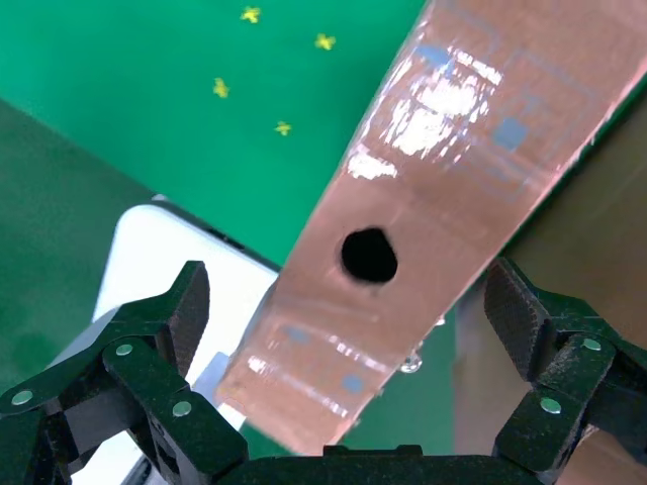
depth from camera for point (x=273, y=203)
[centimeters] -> 39.8 cm.
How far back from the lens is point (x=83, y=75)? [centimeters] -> 38.9 cm.
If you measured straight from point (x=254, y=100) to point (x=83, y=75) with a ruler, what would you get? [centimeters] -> 16.3 cm.
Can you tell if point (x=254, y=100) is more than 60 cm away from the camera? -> No.
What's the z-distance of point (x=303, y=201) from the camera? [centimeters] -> 38.9 cm.
